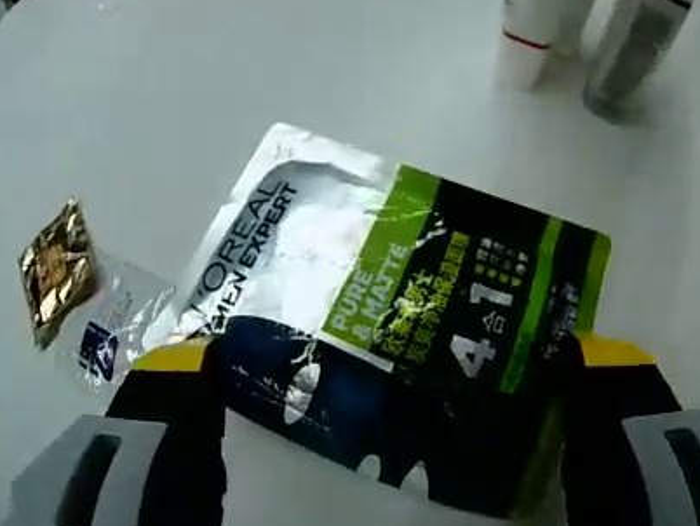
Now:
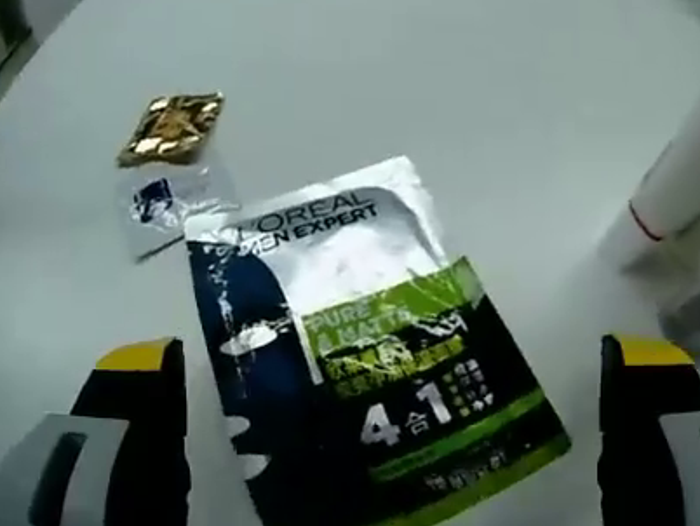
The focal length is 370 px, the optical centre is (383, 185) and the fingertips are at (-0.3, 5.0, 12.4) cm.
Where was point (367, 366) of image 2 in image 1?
[414, 316]
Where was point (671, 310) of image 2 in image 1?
[593, 94]
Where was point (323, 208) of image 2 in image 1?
[246, 223]
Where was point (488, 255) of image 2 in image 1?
[412, 148]
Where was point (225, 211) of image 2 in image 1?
[167, 302]
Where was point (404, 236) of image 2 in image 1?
[337, 188]
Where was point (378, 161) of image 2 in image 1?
[257, 145]
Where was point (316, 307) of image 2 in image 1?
[324, 310]
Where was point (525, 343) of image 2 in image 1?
[503, 192]
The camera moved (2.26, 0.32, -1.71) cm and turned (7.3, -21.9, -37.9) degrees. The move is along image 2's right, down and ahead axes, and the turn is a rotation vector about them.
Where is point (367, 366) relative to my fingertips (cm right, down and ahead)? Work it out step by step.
Same point in image 1: (414, 316)
Lens distortion: noticeable, but triangulation still works here
Corrected for the turn = (414, 316) rotated by (-7.3, 21.9, 37.9) degrees = (444, 418)
Parallax in x = 444 − 367 = 77 px
Pixels from centre = 444 − 383 = 61 px
Depth = (focal length × move right − pixels from centre × move ahead) / parallax = (370 × 2.26 − 61 × (-1.71)) / 77 = (836.2 − (-104.31)) / 77 = 940.51 / 77 = 12.2 cm
Right of the camera ≈ -0.6 cm
Down from the camera ≈ 6.5 cm
From the fingertips = (right, down, depth) − fingertips = (-0.6, 6.5, 12.2) − (-0.3, 5.0, 12.4) = (-0.3, 1.5, -0.2) cm
Would the fingertips close on that exact spot? maybe
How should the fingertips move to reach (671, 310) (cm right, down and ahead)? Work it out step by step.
Same point in image 1: (593, 94)
Lens distortion: too large to triangulate
Depth by eye ≈ 13.1 cm
Right of the camera ≈ 14.0 cm
Down from the camera ≈ 6.1 cm
From the fingertips = (right, down, depth) − fingertips = (14.0, 6.1, 13.1) − (-0.3, 5.0, 12.4) = (14.3, 1.1, 0.7) cm
Would the fingertips close on that exact spot? no
